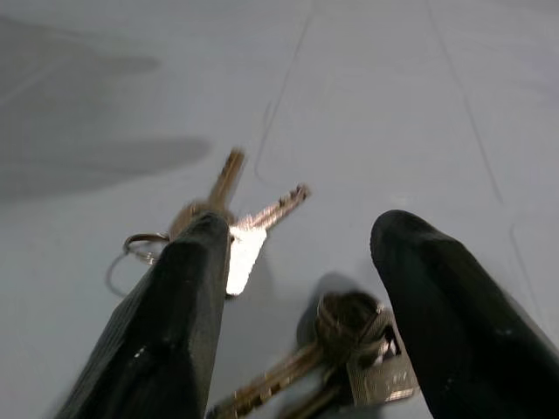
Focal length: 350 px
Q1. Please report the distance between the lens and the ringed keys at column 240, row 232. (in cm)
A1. around 12.0cm

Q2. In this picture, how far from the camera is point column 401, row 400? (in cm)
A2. around 9.1cm

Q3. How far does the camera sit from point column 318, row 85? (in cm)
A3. around 18.9cm

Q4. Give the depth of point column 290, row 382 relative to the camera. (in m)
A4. around 0.093m

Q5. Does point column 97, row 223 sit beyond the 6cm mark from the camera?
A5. yep

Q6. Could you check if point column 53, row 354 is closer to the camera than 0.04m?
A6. nope

